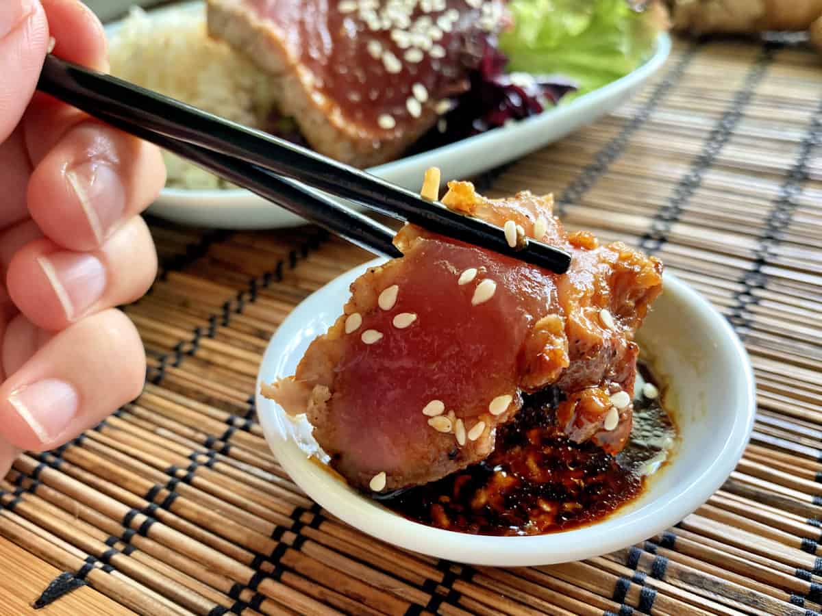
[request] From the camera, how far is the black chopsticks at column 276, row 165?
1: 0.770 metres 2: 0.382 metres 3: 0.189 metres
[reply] 3
